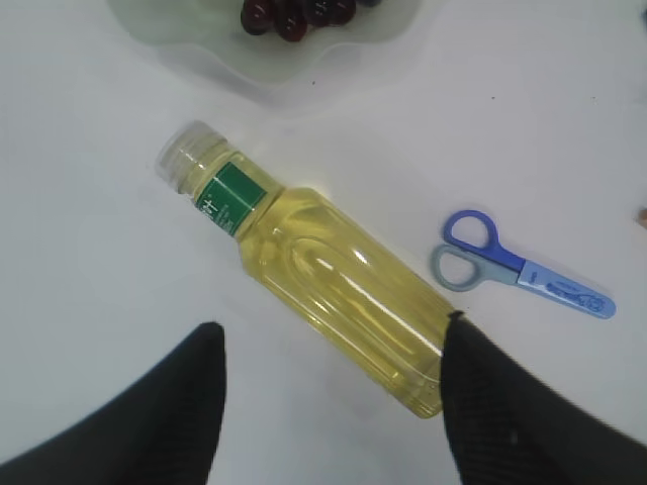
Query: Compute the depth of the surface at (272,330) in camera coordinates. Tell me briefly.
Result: The surface at (272,330) lies at roughly 32 centimetres from the camera.
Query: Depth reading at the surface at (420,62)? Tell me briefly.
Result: In camera coordinates, the surface at (420,62) has a depth of 32 centimetres.
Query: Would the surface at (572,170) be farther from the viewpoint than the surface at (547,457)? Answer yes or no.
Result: yes
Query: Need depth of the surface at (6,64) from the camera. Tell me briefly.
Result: From the viewpoint of this photo, the surface at (6,64) is 31 centimetres away.
